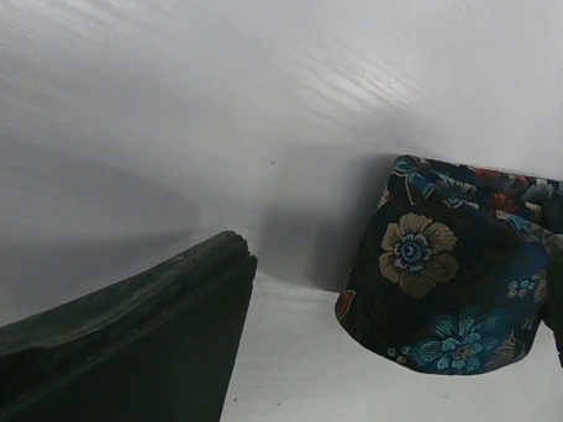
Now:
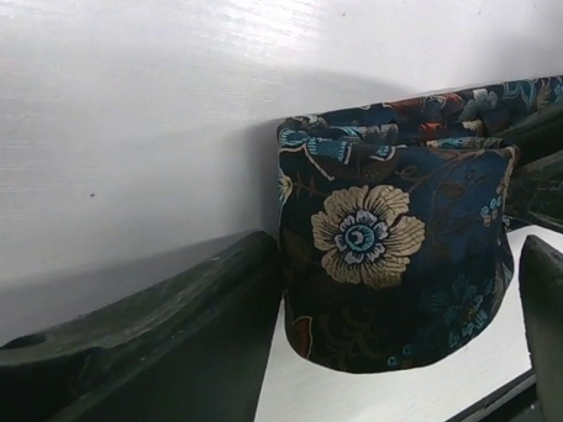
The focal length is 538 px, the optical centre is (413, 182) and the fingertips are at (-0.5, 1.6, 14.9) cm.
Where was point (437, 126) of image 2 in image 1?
[505, 198]
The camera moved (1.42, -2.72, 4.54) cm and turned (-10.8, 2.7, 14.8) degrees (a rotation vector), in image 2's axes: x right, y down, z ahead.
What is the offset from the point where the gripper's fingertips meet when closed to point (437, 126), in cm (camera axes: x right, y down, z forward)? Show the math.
Match in image 1: (505, 198)
Lens distortion: small
Corrected for the turn = (505, 198) rotated by (10.8, -2.7, -14.8) degrees = (468, 76)
Disparity in y = 76 - 126 = -50 px
Pixels from centre = 76 - 182 = -106 px
Depth = (focal length · move down - pixels from centre · move ahead) / disparity = (538 · (-2.72) - (-106) · 4.54) / (-50) = (-1463.36 - (-481.24)) / (-50) = -982.12 / (-50) = 19.6 cm
Right of the camera = (x - centre x) · depth / focal length = (437 - 413) · 19.6 / 538 = 0.9 cm
Down from the camera = (y - centre y) · depth / focal length = (126 - 182) · 19.6 / 538 = -2.0 cm
Offset = (right, down, depth) - fingertips = (0.9, -2.0, 19.6) - (-0.5, 1.6, 14.9) = (1.4, -3.6, 4.7) cm
Is that point where the fingertips would close? no
